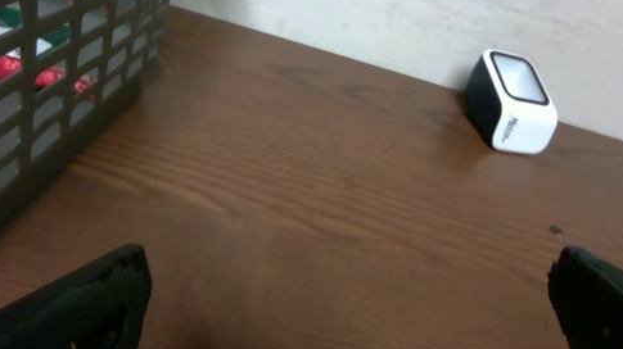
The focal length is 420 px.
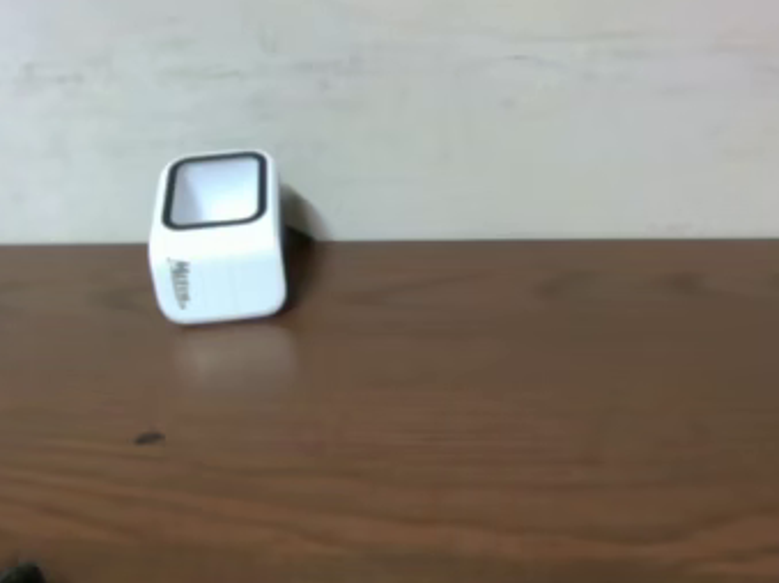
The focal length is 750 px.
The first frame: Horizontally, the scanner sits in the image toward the right.
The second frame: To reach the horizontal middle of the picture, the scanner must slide right.
